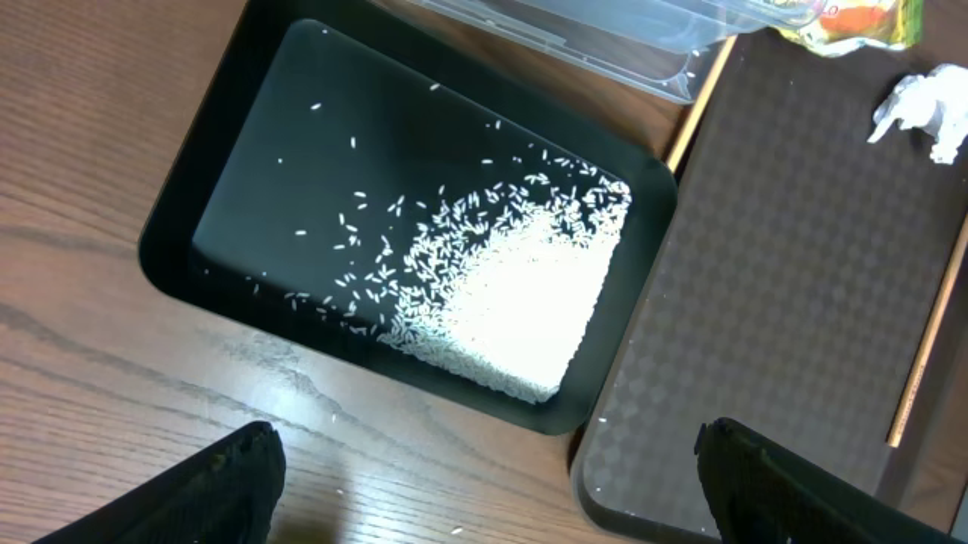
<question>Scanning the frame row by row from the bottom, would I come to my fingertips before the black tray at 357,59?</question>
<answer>Yes.</answer>
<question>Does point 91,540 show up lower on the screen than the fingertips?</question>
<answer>Yes.</answer>
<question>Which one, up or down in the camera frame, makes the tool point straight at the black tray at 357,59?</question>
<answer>Up.</answer>
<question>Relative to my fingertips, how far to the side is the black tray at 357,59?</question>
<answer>Left: 8.1 centimeters.</answer>
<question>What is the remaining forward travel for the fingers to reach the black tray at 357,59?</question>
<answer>25.9 centimeters.</answer>
